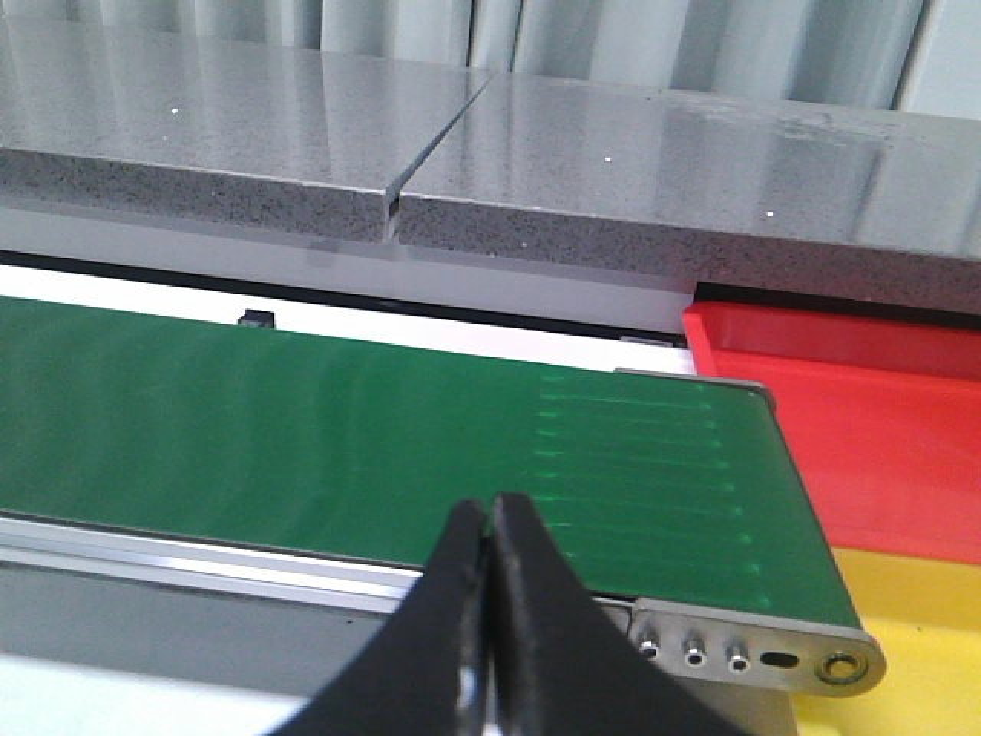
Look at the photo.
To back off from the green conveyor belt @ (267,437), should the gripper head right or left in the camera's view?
right
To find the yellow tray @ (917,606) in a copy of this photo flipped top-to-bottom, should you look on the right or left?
right
